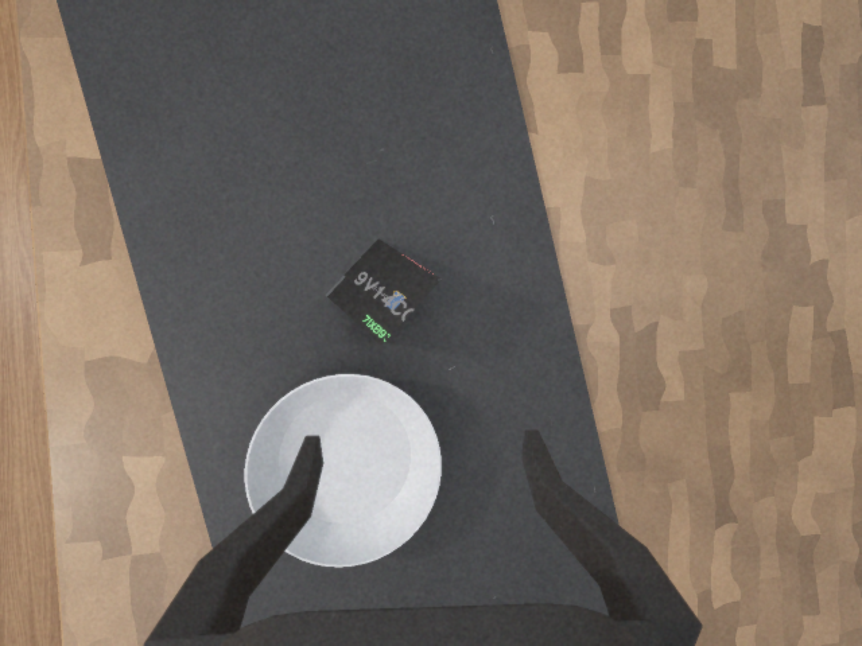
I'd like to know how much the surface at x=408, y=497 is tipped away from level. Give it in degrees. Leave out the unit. 47
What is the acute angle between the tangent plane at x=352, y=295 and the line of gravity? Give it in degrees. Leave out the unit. 41
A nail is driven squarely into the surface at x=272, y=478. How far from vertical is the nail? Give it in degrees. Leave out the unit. 44
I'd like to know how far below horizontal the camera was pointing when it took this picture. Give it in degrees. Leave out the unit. 80
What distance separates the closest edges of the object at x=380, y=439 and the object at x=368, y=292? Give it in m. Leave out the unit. 0.017
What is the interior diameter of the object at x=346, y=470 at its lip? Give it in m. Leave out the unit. 0.092
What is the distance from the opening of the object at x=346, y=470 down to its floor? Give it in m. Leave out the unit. 0.020
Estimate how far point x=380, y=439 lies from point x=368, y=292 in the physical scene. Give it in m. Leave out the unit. 0.079
